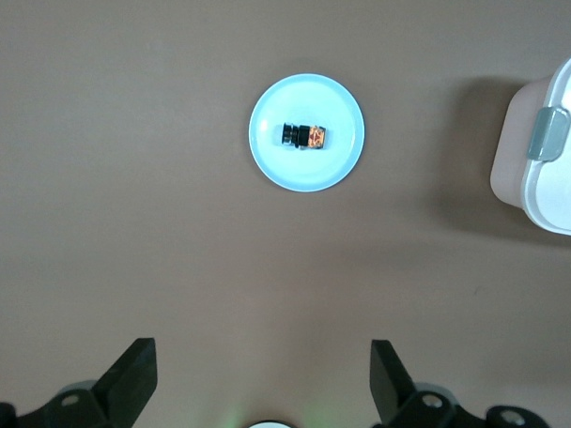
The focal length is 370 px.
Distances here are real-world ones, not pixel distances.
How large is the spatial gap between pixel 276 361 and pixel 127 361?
596 mm

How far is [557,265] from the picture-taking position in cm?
63.5

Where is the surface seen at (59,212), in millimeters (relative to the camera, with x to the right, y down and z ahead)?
(-396, -2, 635)

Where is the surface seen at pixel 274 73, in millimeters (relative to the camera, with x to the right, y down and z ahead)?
(-17, -226, 589)

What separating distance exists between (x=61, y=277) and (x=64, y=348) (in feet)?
0.469

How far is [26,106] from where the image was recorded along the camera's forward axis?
1.986 ft

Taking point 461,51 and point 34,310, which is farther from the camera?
point 34,310

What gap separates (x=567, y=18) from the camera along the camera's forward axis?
22.35 inches

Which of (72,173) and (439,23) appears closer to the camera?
(439,23)

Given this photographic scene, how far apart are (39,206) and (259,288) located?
0.411m

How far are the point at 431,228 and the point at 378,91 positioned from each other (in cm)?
24.9

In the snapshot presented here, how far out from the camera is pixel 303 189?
602 mm

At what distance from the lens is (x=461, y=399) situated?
68.4 cm

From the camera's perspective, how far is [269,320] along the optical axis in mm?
662

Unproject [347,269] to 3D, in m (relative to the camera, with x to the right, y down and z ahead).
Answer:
(0.109, 0.099, 0.643)

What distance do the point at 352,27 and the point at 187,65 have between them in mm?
270

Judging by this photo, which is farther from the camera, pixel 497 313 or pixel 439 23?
pixel 497 313

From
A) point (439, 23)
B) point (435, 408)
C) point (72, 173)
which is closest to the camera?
point (435, 408)

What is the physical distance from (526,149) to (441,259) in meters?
0.227

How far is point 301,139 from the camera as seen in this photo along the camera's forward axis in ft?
1.882

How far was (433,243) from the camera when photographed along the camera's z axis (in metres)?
0.632

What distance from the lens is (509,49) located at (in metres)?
0.577

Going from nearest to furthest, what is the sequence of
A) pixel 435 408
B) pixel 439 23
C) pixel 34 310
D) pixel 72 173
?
pixel 435 408 < pixel 439 23 < pixel 72 173 < pixel 34 310
